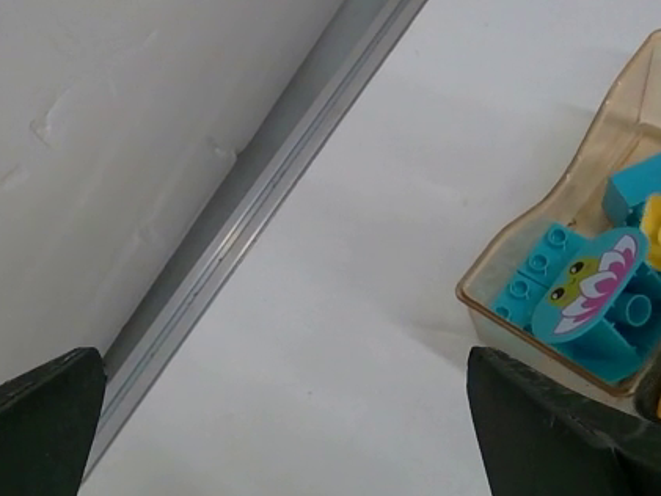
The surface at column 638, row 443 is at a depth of 8 centimeters.
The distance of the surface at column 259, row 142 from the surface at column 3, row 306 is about 23 centimeters.
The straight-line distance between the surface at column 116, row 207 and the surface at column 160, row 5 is 13 centimeters.
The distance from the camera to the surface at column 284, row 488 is 31 centimeters.
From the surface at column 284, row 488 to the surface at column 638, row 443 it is 26 centimeters.
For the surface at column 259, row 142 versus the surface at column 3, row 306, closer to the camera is the surface at column 3, row 306.
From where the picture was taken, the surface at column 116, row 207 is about 40 centimeters away.
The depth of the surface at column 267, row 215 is 40 centimeters.
